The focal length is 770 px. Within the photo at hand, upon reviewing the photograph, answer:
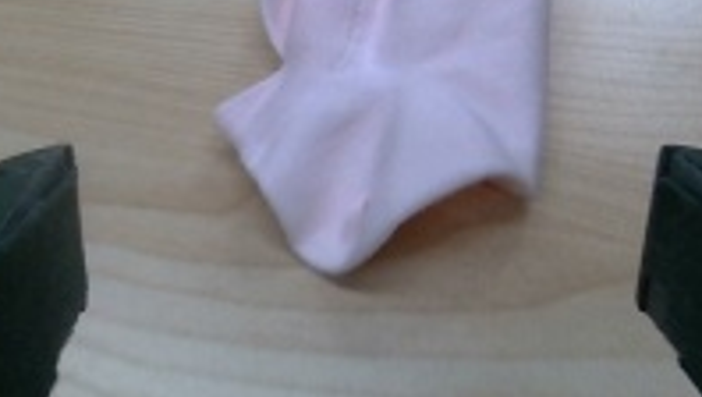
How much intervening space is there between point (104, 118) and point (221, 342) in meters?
0.085

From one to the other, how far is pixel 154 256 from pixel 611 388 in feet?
0.361

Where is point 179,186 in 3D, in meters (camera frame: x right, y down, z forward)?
(-0.047, -0.003, 0.206)

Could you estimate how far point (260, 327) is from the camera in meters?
0.180

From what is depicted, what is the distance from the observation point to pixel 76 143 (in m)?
0.219

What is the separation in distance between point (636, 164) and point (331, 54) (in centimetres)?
8.4

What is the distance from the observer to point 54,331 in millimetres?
87

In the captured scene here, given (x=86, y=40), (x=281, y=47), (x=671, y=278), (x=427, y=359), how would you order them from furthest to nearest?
(x=86, y=40)
(x=281, y=47)
(x=427, y=359)
(x=671, y=278)

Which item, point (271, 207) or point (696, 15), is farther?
point (696, 15)

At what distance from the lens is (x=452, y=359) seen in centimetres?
17.1

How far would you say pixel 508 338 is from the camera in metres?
0.173

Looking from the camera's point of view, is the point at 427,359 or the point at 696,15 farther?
the point at 696,15

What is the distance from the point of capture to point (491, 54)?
20.0 centimetres

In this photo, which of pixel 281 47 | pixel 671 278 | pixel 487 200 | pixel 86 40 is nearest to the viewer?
pixel 671 278

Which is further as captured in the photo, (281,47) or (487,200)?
(281,47)

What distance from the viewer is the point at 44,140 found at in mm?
221

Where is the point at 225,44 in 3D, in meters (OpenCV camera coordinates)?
(-0.040, -0.049, 0.238)

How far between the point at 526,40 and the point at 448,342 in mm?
82

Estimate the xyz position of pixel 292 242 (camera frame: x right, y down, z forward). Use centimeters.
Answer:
(-1.5, 1.1, 18.9)

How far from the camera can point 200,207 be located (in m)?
0.202

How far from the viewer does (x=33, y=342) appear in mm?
80

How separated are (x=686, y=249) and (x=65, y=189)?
0.071m
